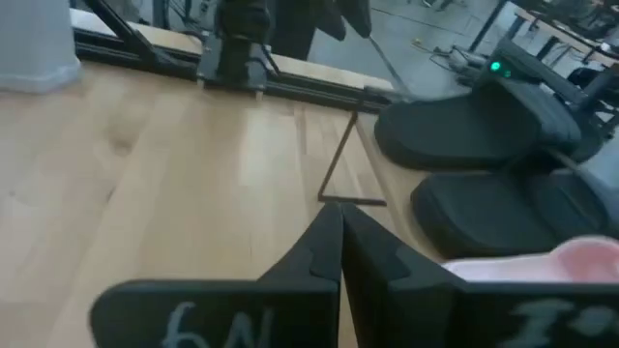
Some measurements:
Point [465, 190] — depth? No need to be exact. 0.26 m
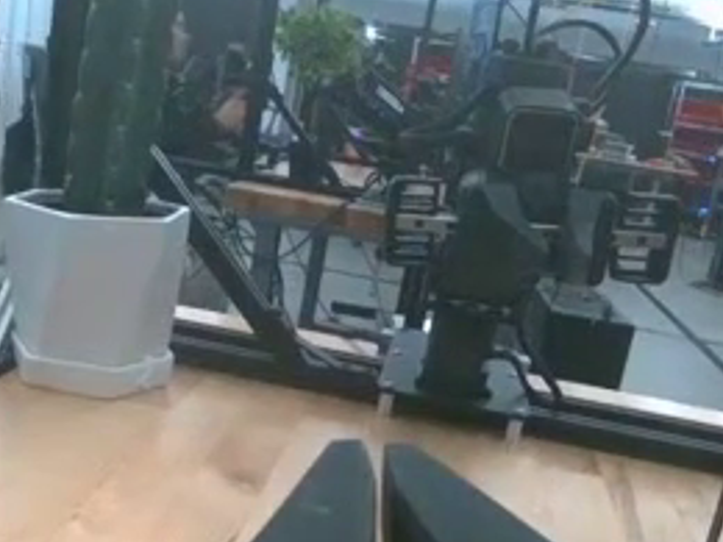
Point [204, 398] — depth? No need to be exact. 0.72 m
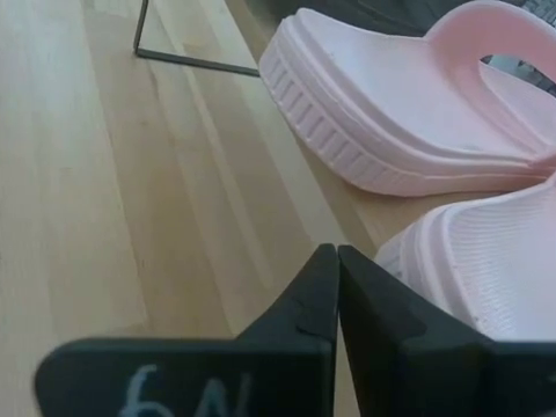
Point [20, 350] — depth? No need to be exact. 0.19 m
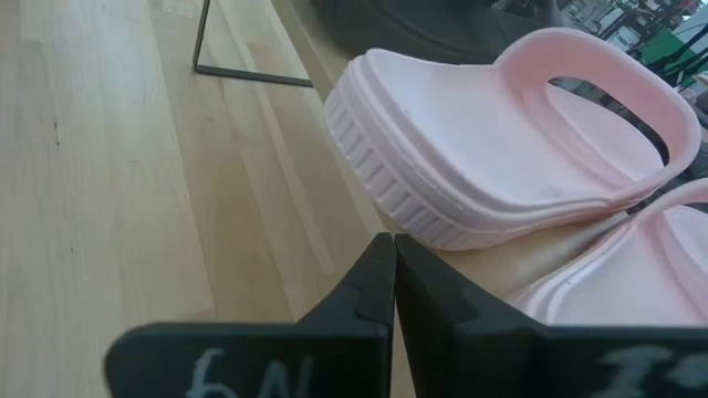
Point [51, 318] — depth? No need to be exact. 0.18 m
